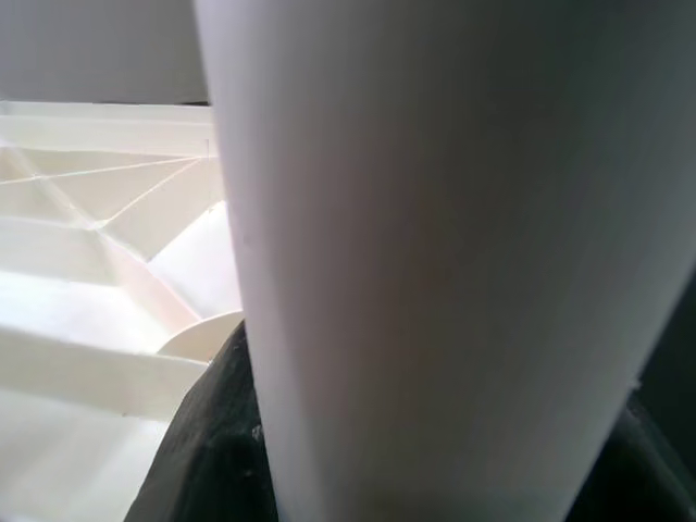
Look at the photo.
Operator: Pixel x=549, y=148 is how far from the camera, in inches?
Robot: 1.6
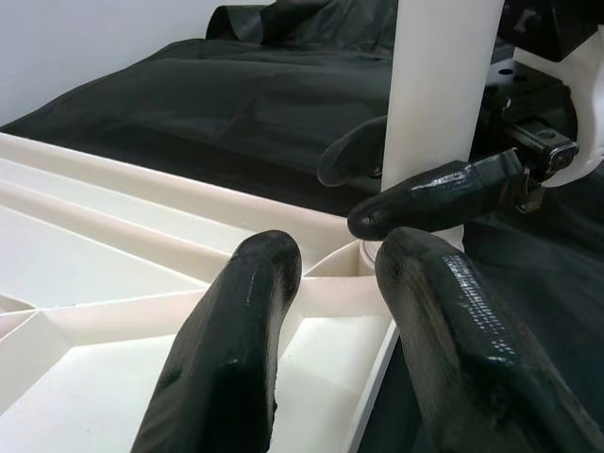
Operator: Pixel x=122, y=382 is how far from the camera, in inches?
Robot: 7.5
